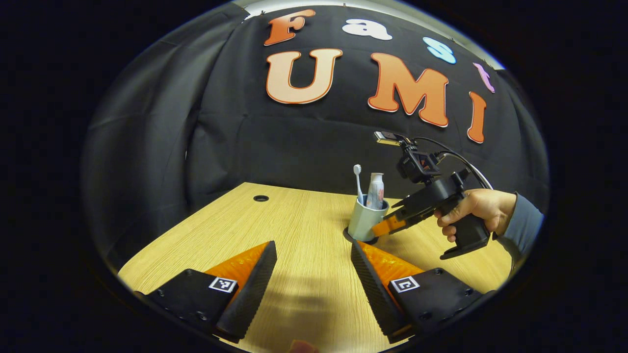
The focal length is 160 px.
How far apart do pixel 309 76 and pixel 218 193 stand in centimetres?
67.9

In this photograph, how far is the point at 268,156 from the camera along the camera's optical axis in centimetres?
62.8

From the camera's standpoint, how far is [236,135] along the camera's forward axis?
58.6cm

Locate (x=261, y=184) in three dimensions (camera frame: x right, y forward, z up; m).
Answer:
(-0.243, 0.686, -0.015)

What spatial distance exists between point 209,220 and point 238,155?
37.9cm

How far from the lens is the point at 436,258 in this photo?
0.904ft

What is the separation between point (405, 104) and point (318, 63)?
0.39 m

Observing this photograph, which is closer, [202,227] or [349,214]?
[202,227]

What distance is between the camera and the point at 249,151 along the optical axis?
0.62 metres

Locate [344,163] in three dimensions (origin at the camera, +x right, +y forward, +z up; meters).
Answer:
(0.120, 0.622, 0.084)

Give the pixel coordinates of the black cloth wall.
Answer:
(147, 122)

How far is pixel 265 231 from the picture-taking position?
36.7 cm

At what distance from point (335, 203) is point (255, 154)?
0.40 m

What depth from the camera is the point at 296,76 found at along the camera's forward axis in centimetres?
48.2

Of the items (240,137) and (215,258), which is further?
(240,137)

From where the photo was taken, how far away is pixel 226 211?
42.2 centimetres

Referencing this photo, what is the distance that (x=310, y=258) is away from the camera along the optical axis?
11.63 inches

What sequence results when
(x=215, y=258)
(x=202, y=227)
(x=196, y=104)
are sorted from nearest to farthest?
(x=215, y=258), (x=202, y=227), (x=196, y=104)
